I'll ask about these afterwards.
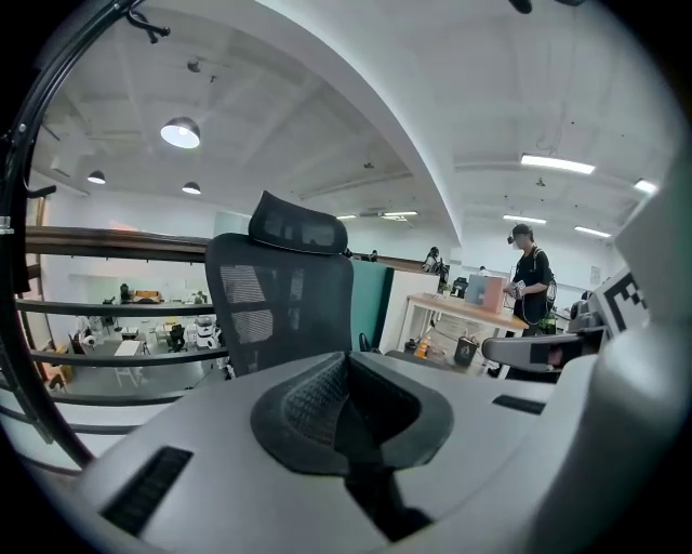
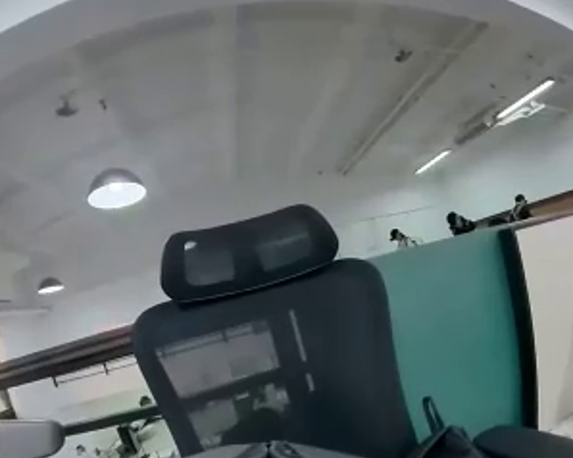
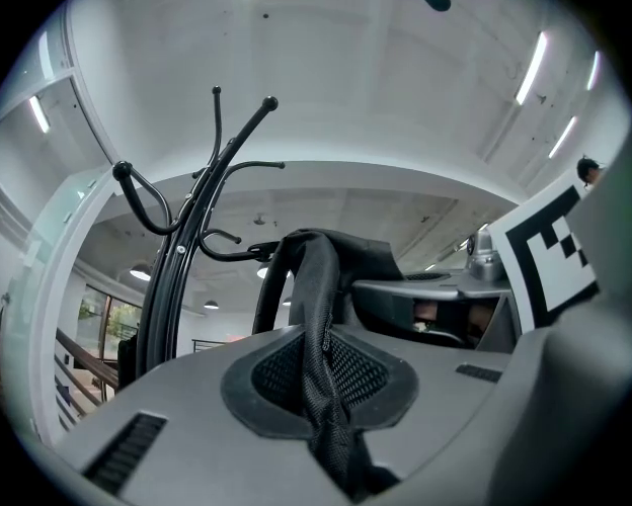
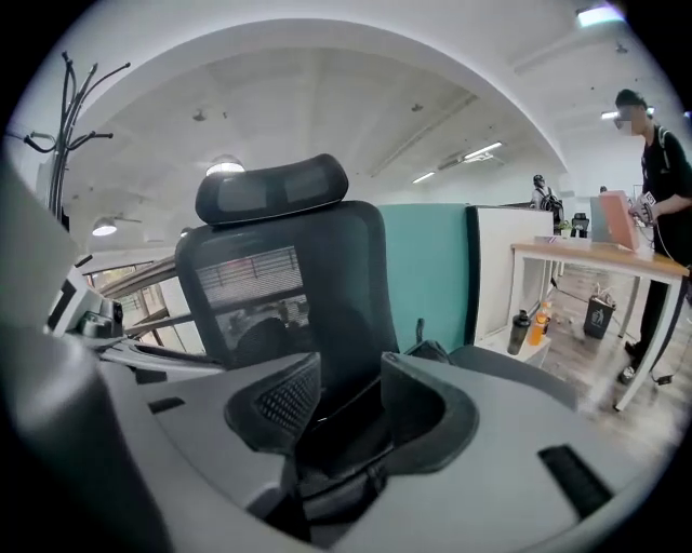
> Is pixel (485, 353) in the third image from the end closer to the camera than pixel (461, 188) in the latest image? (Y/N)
Y
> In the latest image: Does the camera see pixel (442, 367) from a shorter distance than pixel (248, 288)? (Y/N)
Y
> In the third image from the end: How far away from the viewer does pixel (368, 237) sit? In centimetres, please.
~584 cm
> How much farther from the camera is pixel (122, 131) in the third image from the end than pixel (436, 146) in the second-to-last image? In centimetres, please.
227 cm
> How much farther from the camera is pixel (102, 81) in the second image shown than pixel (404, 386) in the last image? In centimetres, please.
254 cm
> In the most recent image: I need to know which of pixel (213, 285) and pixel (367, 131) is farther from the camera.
pixel (367, 131)
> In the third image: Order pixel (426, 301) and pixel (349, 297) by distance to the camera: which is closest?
pixel (426, 301)
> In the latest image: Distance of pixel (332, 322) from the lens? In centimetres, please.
~36 cm
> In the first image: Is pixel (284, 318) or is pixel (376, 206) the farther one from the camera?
pixel (376, 206)
